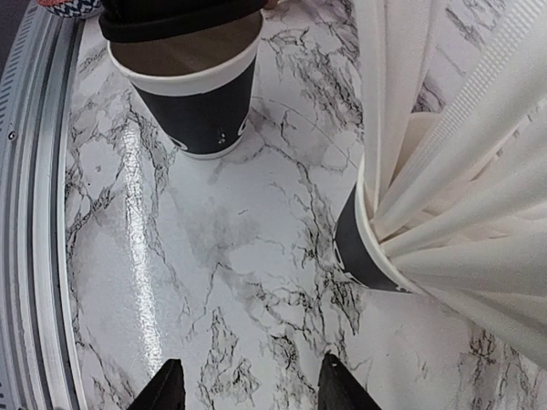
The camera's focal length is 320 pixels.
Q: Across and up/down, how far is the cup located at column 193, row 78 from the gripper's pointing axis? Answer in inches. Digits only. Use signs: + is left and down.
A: 1.1, -3.4
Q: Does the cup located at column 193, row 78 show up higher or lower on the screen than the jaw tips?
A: higher
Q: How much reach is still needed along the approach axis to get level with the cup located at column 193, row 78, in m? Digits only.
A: 0.095
